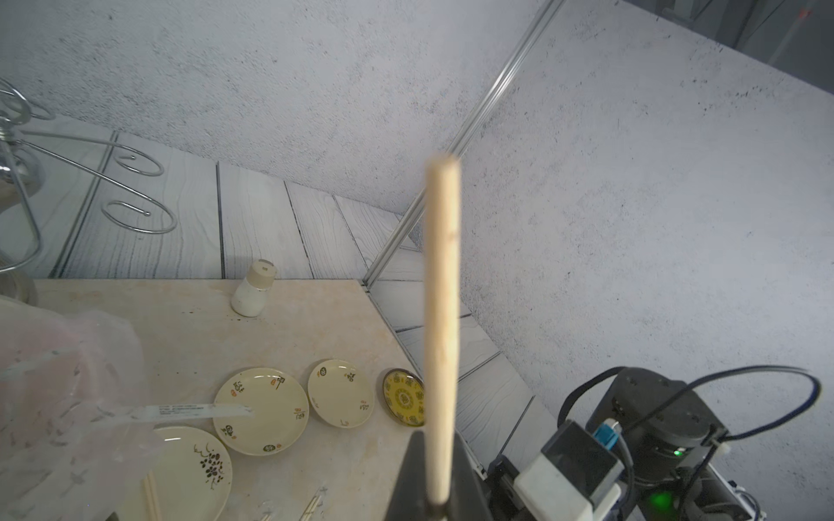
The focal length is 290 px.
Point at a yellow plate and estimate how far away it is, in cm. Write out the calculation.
Location: (404, 391)
Edge pixels: (402, 369), (403, 424)
Span in pixels = sqrt((403 - 402)**2 + (424 - 369)**2) = 55 px
True span ~ 13.1 cm
Distance = focal length * true span / span in pixels = 290 * 13.1 / 55 = 69.1 cm
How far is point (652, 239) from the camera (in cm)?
59.7
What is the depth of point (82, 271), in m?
0.486
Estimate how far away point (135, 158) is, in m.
0.432
